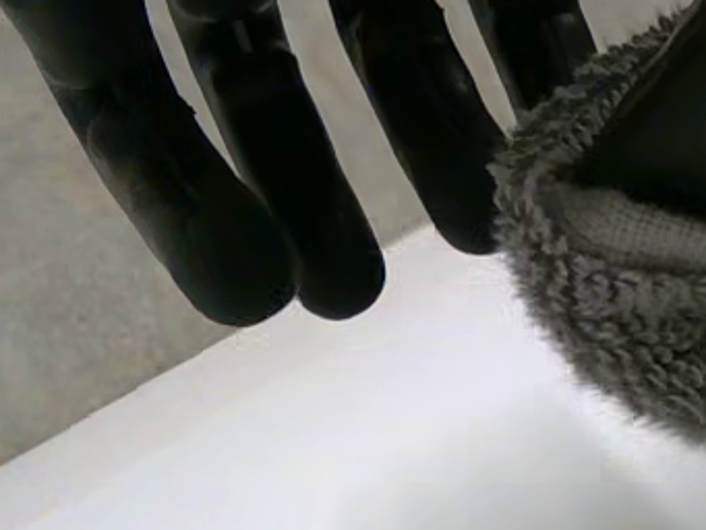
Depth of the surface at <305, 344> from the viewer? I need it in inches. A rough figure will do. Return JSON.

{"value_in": 22}

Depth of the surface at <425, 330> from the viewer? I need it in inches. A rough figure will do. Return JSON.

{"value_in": 19}

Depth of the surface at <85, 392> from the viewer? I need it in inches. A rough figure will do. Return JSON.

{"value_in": 26}

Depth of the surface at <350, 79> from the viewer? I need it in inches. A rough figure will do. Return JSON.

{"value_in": 24}

